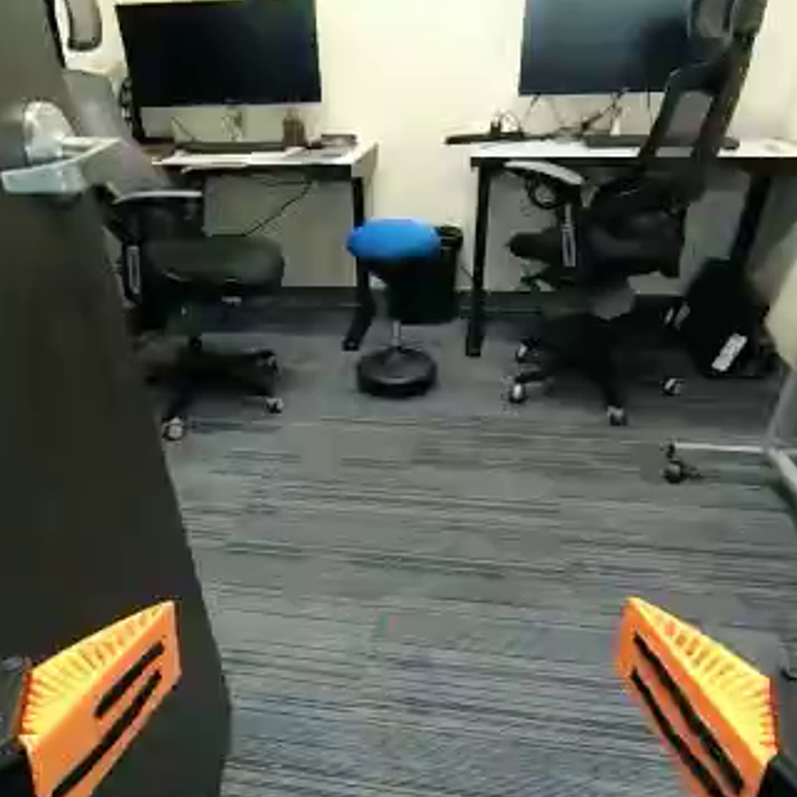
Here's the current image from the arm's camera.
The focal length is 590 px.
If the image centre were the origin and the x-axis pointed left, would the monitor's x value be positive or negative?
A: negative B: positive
B
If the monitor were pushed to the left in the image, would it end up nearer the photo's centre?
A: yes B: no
B
